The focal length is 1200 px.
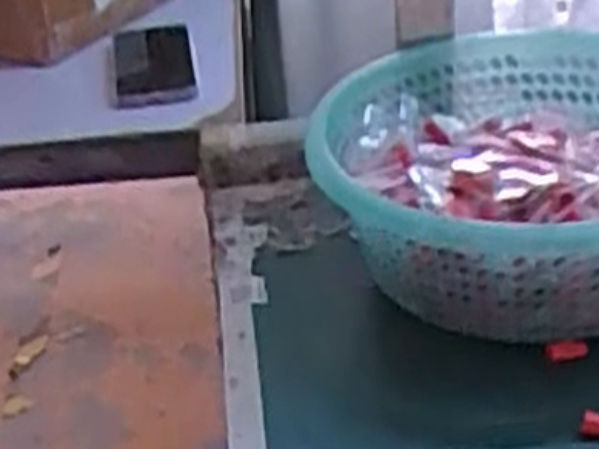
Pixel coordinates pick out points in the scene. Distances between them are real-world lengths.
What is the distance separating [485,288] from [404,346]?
74mm

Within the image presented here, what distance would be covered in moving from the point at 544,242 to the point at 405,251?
8.7 centimetres

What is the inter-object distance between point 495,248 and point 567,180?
0.065m

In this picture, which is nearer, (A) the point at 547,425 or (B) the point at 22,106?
(A) the point at 547,425

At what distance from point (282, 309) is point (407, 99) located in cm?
18.5

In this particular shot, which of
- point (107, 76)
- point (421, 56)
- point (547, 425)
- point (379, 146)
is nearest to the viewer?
point (547, 425)

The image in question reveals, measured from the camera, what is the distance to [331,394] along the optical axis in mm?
711

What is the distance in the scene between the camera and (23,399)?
6.448 feet

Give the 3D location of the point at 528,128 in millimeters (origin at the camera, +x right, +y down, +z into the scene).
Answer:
(142, -59, 751)

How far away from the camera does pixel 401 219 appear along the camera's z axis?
26.41 inches

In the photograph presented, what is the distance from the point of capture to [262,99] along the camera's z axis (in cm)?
146.4

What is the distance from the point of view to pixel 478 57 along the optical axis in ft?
2.892

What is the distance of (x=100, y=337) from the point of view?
2.069m

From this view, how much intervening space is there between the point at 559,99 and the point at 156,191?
1.463 m

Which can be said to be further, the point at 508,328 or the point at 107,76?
the point at 107,76

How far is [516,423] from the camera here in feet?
2.168

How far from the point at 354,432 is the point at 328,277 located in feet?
0.460

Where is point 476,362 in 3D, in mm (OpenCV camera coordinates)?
(105, 82, 710)

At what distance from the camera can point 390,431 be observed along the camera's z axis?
2.205 feet

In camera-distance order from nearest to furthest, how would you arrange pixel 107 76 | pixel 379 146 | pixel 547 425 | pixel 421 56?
pixel 547 425
pixel 379 146
pixel 421 56
pixel 107 76

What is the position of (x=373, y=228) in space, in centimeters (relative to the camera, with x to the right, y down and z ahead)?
(4.3, 0.2, 70.6)

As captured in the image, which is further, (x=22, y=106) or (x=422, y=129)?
(x=22, y=106)

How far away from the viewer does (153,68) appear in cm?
120.2
